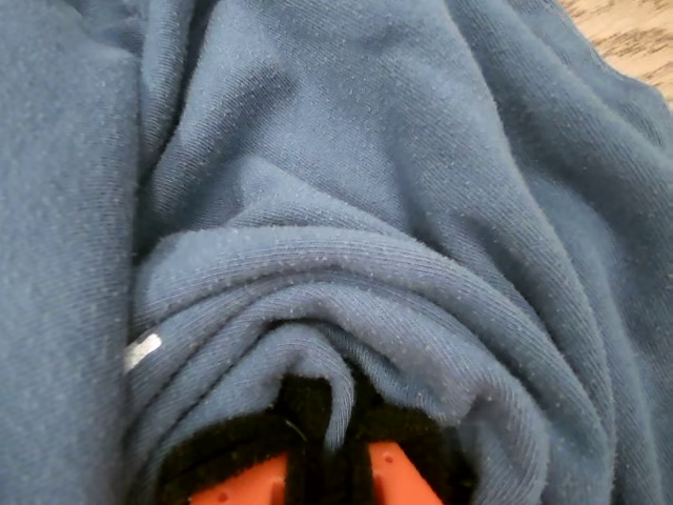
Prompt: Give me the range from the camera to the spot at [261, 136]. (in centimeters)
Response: roughly 10.6 cm

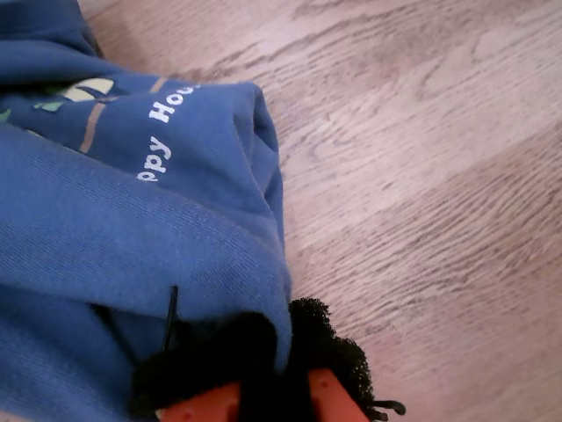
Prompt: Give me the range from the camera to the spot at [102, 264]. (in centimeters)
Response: roughly 9.0 cm

